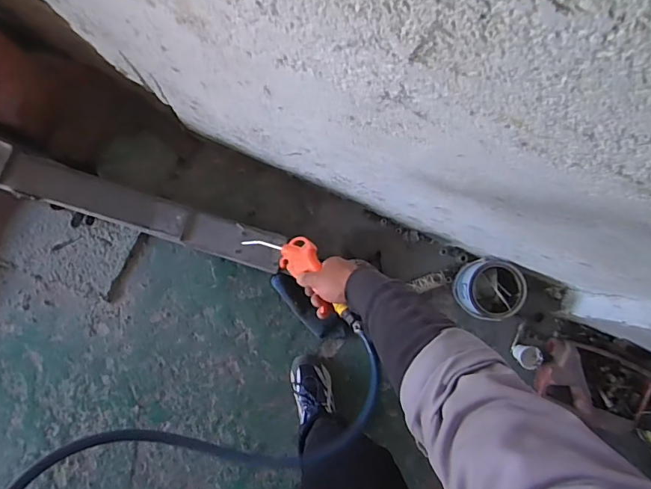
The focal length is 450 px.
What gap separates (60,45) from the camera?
1065mm

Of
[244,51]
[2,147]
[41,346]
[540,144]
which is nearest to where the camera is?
[540,144]

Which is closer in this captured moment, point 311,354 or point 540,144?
point 540,144

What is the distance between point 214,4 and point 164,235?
77.5cm

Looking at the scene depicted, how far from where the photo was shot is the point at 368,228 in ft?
4.38

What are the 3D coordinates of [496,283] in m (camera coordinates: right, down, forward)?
(0.481, 0.108, 1.263)

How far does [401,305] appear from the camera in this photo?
0.55 meters

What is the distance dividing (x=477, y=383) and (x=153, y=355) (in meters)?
1.08

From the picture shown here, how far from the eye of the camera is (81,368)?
1.25 m

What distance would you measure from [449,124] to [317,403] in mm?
910

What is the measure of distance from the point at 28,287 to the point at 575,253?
134.6 centimetres

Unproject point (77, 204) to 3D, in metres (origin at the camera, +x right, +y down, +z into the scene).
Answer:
(-0.608, -0.098, 1.109)

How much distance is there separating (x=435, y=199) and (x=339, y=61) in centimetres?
45.6

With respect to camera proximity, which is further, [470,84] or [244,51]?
[244,51]

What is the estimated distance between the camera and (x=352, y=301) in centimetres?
62.2

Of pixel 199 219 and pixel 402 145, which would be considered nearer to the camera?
pixel 402 145

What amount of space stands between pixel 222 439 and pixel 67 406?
1.408 feet

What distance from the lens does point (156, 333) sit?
4.148 ft

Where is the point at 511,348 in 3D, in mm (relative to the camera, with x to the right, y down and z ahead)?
(555, 311, 1340)

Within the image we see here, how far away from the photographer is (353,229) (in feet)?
4.39

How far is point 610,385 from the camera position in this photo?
51.18 inches

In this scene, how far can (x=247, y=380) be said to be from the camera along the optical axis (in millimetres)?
1294

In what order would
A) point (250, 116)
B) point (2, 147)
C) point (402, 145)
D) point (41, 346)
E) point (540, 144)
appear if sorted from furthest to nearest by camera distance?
1. point (41, 346)
2. point (2, 147)
3. point (250, 116)
4. point (402, 145)
5. point (540, 144)
